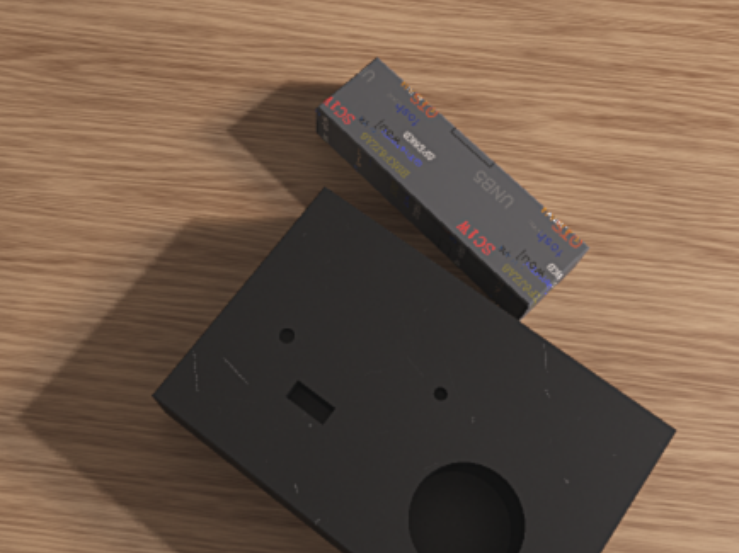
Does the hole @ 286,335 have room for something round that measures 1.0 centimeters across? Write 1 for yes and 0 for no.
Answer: 0
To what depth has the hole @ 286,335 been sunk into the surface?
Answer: 0.4 centimeters
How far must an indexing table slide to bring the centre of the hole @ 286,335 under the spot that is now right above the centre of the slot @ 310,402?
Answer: 2.4 centimeters
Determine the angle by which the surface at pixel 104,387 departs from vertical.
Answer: 90°
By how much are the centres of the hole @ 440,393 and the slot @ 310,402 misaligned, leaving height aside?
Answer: 4.4 centimeters
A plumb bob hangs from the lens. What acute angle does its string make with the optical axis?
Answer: 19°
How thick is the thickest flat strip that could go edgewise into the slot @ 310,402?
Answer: 0.7 centimeters
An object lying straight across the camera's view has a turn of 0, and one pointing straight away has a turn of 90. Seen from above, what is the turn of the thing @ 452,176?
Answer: 46°
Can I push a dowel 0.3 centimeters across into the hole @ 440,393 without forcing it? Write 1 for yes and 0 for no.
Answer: 1
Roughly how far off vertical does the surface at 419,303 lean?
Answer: 90°
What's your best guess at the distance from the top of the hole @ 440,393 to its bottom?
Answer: 0.5 centimeters
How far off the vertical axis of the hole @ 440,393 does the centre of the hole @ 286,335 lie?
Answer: 5.5 centimeters
